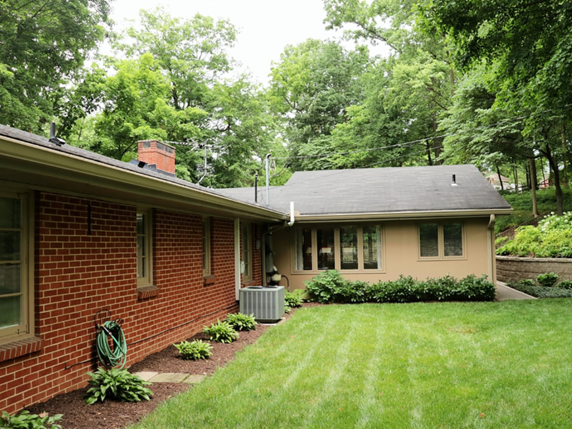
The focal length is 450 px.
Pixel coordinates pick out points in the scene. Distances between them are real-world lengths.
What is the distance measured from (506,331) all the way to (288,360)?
4.03 meters

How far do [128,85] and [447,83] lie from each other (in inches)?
675

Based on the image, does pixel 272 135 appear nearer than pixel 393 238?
No

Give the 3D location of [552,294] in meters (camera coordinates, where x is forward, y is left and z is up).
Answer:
(12.03, -7.25, -2.17)

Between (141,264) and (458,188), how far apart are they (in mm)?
10067

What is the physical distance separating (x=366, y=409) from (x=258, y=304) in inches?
196

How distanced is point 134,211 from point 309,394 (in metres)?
3.24

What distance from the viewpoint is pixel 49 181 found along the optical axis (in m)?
3.98

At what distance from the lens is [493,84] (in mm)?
11625

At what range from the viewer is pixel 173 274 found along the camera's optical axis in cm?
696

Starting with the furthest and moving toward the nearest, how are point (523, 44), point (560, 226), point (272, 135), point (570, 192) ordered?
point (272, 135)
point (570, 192)
point (560, 226)
point (523, 44)

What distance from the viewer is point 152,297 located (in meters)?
6.28

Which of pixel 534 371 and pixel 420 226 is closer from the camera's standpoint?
pixel 534 371

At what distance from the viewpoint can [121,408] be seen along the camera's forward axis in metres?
4.27

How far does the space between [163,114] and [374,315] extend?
53.7ft

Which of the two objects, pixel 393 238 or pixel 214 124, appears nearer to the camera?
pixel 393 238

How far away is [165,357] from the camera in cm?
616

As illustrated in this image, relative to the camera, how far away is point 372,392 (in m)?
4.71

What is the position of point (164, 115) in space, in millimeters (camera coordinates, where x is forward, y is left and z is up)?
(22123, 5891, 4849)

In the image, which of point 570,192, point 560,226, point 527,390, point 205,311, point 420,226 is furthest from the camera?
point 570,192

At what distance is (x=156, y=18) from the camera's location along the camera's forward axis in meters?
28.1

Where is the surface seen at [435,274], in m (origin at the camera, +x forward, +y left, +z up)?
(12.03, -4.03, -1.63)

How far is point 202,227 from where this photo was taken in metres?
8.30
